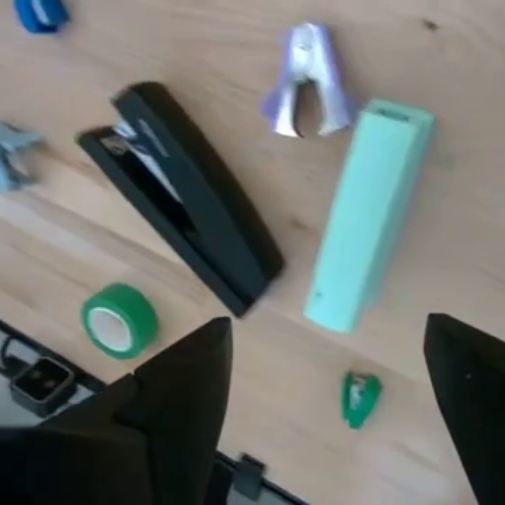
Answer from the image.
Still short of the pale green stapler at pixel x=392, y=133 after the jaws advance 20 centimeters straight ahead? No.
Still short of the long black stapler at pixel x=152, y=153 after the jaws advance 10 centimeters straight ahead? Yes.
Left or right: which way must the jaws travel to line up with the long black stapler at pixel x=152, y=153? Left.
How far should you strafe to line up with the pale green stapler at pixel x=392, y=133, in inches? Right 1.6 inches.
